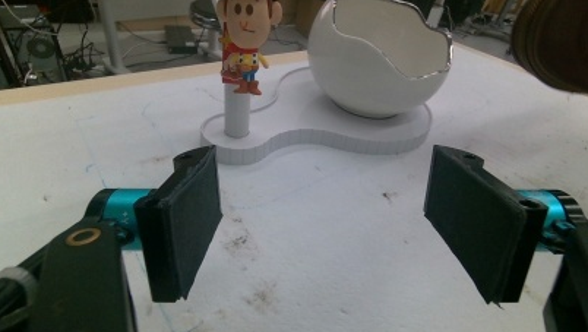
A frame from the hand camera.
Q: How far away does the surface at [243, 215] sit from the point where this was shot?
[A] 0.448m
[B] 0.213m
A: B
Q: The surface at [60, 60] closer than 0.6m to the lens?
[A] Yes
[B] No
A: B
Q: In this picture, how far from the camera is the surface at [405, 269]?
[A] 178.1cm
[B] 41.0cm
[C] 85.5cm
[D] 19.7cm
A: D
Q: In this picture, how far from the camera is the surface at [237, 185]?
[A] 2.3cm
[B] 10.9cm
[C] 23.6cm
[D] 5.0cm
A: C
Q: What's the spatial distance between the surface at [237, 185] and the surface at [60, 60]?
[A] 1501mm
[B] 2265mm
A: A
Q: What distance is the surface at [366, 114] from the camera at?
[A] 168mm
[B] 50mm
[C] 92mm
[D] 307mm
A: D
